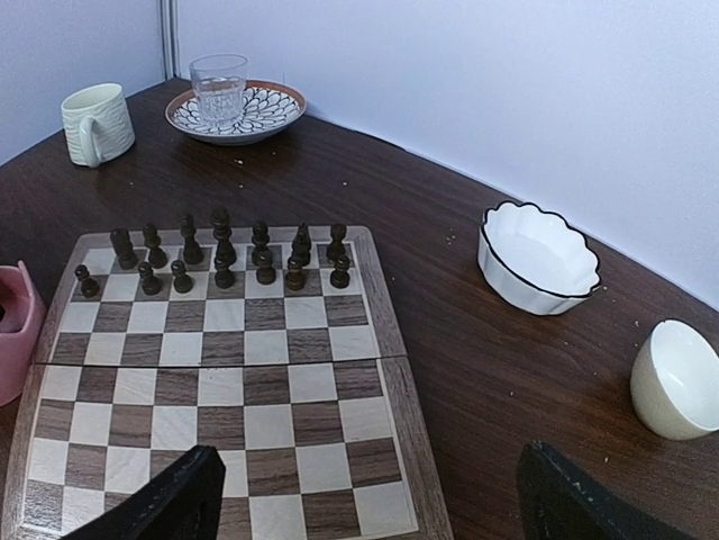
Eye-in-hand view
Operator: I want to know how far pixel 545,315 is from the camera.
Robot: ~352 mm.
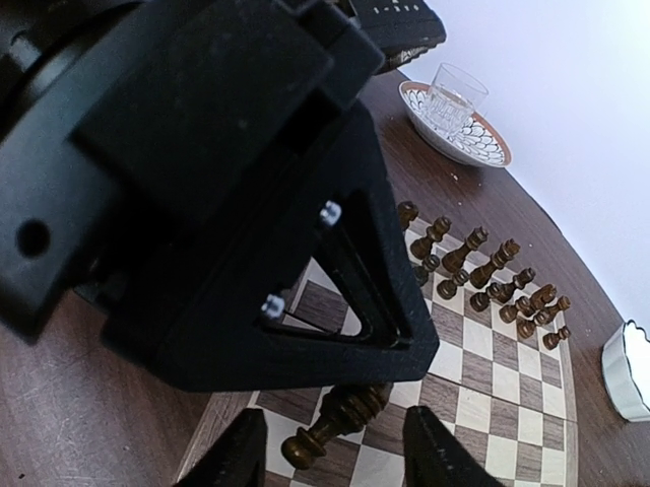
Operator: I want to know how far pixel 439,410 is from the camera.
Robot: ~191 mm.
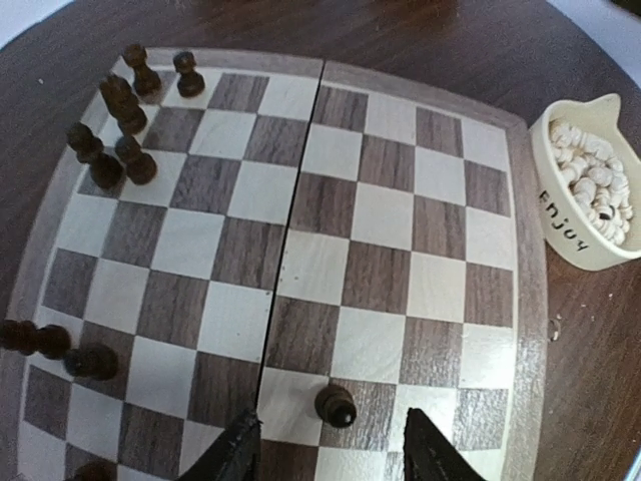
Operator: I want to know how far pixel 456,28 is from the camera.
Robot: ~261 mm.
